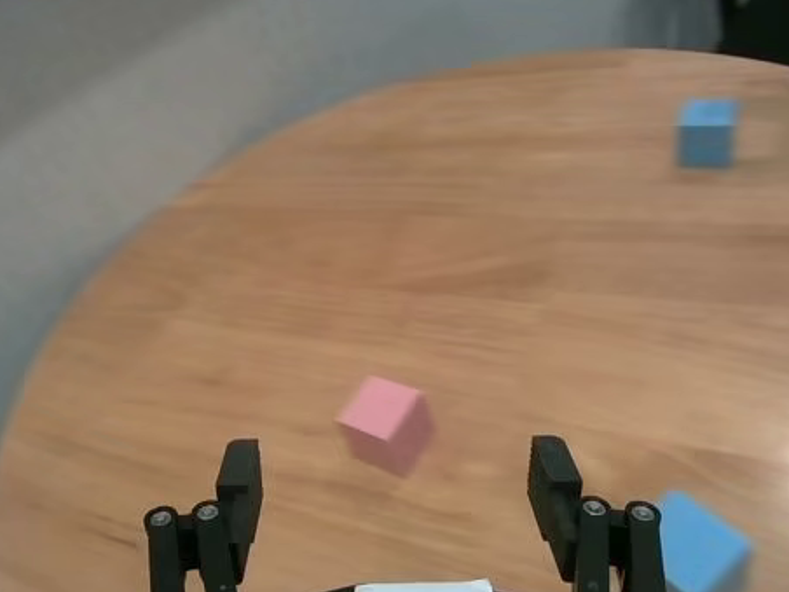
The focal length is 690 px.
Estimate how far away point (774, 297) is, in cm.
33.6
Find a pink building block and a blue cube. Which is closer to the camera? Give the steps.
Pink building block: at (384, 421), depth ≈ 31.1 cm
Blue cube: at (706, 556), depth ≈ 22.7 cm
Comparison: 22.7 < 31.1
Answer: blue cube
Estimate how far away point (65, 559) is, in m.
0.342
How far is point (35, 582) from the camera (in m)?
0.337
